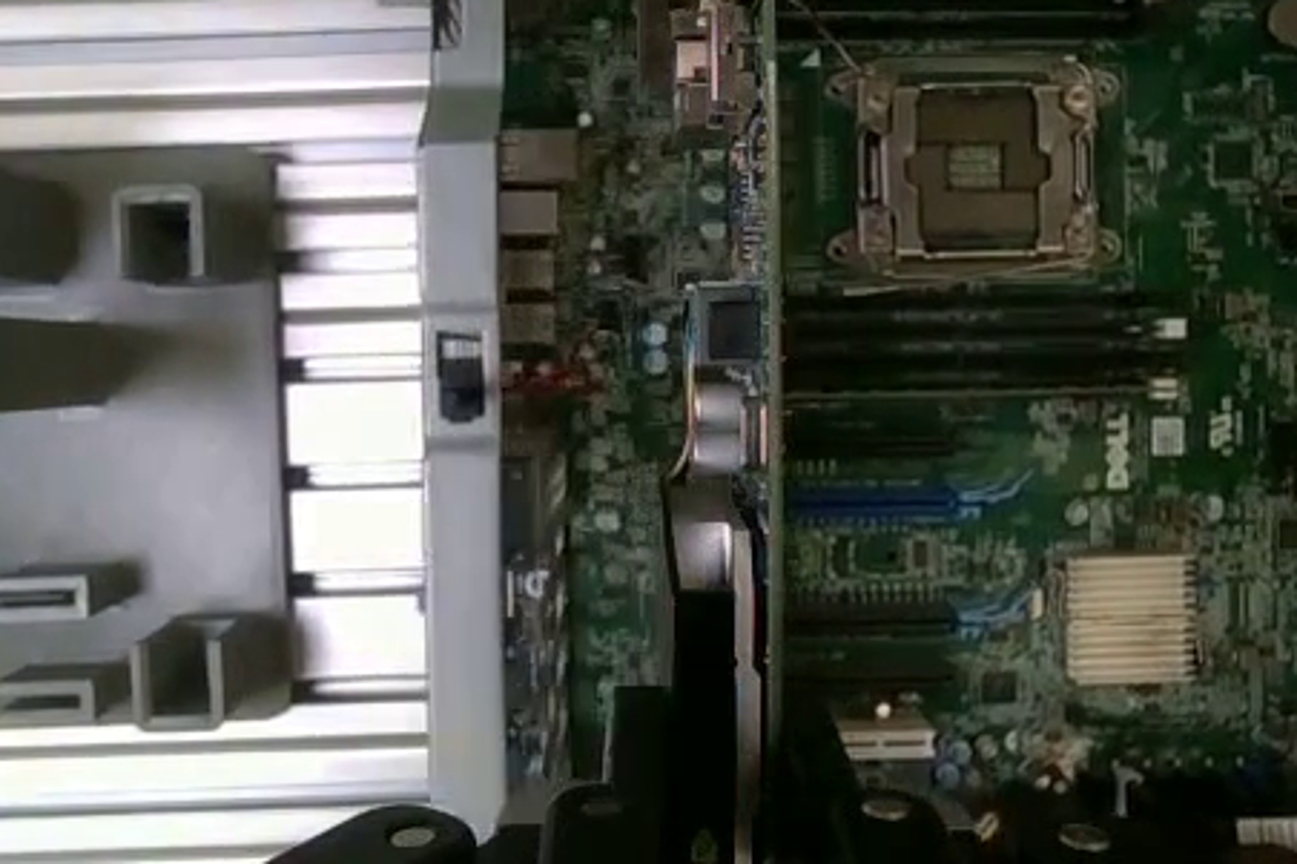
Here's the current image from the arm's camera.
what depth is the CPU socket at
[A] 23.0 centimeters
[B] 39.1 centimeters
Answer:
B
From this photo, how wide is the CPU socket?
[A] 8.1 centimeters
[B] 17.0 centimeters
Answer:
A
